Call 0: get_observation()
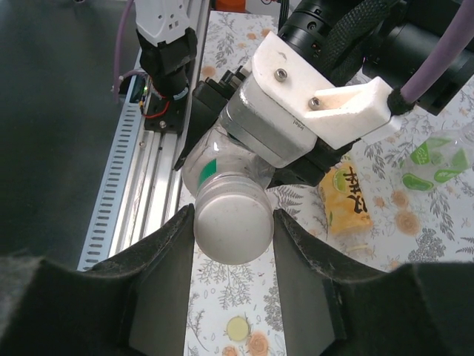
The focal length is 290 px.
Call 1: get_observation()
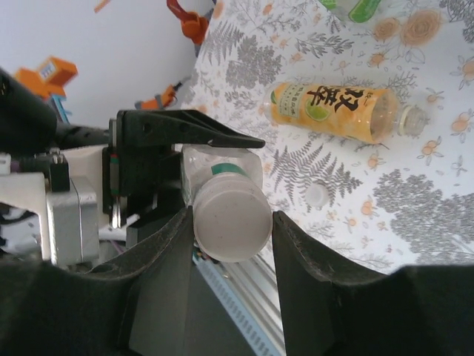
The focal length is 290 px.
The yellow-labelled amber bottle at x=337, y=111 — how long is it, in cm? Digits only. 20.5
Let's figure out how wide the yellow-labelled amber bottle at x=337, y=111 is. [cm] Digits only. 5.8
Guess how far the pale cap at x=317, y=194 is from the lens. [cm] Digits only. 41.8
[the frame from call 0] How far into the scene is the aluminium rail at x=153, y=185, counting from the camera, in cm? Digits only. 48.9
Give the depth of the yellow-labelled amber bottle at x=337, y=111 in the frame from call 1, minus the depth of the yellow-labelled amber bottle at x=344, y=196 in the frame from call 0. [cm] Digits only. -9.1
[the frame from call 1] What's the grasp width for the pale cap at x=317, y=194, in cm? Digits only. 3.6
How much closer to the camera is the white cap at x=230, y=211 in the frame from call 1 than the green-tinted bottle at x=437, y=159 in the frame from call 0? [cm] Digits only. 27.9
